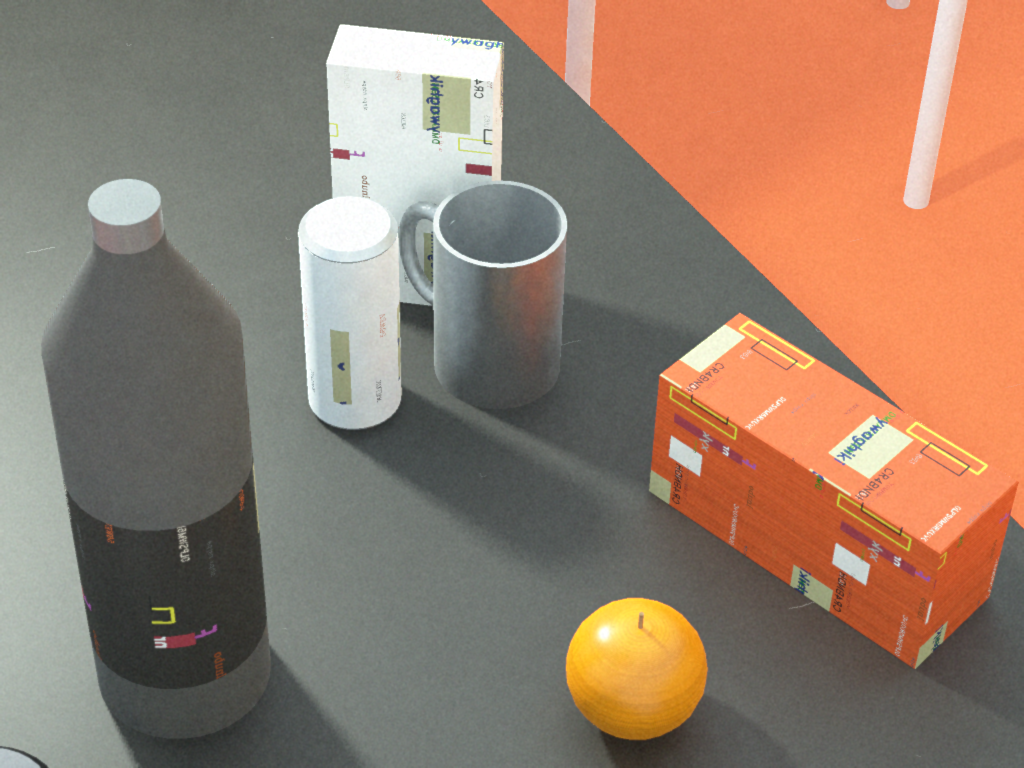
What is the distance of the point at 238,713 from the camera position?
114.0 centimetres

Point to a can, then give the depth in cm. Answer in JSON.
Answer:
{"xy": [351, 311], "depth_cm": 122.1}

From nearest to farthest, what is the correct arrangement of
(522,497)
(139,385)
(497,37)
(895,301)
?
(139,385) → (522,497) → (497,37) → (895,301)

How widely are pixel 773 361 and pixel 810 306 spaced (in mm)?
1196

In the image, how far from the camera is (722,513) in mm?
1222

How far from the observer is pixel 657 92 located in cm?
264.6

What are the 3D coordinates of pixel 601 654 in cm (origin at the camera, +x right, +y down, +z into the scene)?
(4.3, 13.1, 110.3)

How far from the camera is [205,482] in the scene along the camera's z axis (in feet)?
3.336

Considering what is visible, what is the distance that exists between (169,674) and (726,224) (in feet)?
4.827

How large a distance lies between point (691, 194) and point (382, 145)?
4.138 feet

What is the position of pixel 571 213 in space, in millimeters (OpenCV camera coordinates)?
(37, -107, 1430)

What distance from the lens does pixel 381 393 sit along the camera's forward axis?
50.10 inches

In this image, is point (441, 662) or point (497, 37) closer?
point (441, 662)

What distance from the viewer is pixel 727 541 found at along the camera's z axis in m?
1.232

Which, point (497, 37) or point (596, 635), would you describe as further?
point (497, 37)

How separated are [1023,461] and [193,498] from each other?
54.06 inches

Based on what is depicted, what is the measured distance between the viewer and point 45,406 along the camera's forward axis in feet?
4.261

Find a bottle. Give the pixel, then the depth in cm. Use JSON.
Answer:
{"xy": [158, 475], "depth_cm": 100.1}

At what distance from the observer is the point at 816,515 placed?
1165 mm
